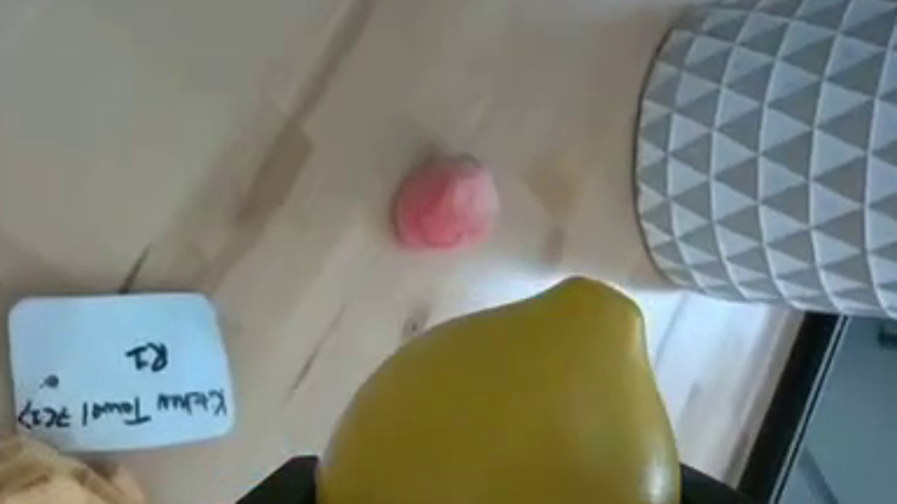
[request] With the yellow toy lemon as the reference, is the paper tag to its left or right in the image?
[reply] Left.
[request] Picture-wise, does getting the paper tag to the yellow toy lemon require moving it down or up?
[reply] Down.
[request] Is the paper tag too wide to go between the gripper's fingers at their full opening of 0.1 m?
[reply] No.
[request] Toward the paper tag: does the yellow toy lemon go closer to the camera or farther from the camera?
[reply] Farther.
